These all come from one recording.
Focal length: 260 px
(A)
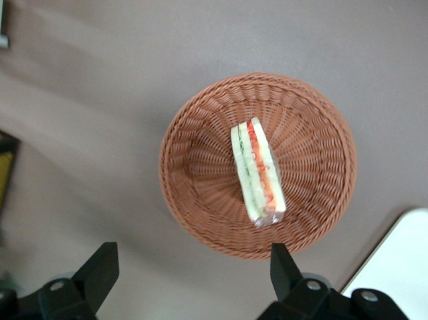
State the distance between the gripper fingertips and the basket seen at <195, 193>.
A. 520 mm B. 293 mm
B. 293 mm
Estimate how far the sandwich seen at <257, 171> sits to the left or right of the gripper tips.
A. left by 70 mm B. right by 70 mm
B. right by 70 mm
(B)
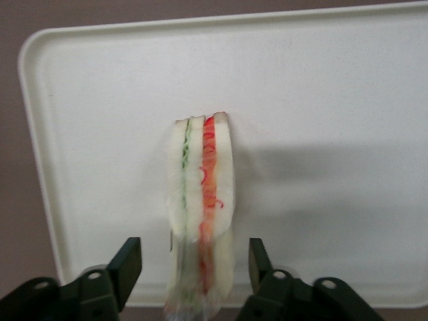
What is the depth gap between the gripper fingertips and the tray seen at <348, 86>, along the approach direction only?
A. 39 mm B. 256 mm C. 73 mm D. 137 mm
C. 73 mm
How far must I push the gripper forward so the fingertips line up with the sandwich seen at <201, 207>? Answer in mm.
18 mm
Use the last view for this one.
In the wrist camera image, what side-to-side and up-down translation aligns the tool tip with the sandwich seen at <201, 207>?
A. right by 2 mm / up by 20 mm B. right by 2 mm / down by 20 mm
A. right by 2 mm / up by 20 mm
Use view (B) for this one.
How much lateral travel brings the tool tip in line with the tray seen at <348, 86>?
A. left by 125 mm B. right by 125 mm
B. right by 125 mm
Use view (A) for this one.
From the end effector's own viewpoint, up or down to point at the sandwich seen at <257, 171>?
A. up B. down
A. up
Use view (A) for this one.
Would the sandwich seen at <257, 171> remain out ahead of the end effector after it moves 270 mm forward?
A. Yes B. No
B. No
